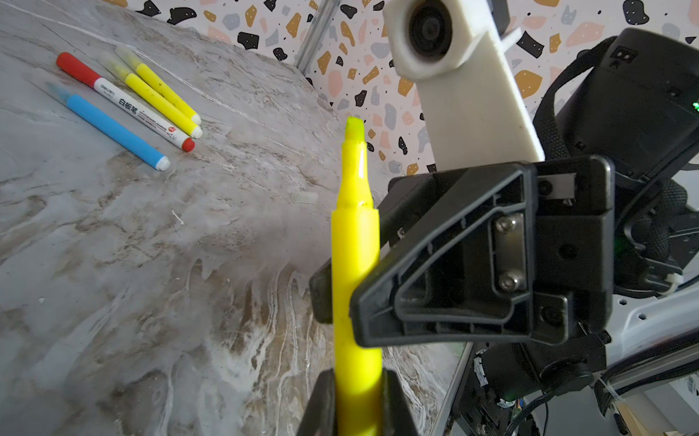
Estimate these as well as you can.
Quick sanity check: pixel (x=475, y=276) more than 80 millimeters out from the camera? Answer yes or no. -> yes
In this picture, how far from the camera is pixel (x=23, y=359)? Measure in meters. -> Close to 0.167 meters.
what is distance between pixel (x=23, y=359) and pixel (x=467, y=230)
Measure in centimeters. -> Somewhere around 24.6 centimeters.
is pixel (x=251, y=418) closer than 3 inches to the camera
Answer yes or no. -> no
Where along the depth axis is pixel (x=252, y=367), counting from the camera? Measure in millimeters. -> Close to 231 millimeters.
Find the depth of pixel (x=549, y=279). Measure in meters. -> Looks like 0.114 meters.
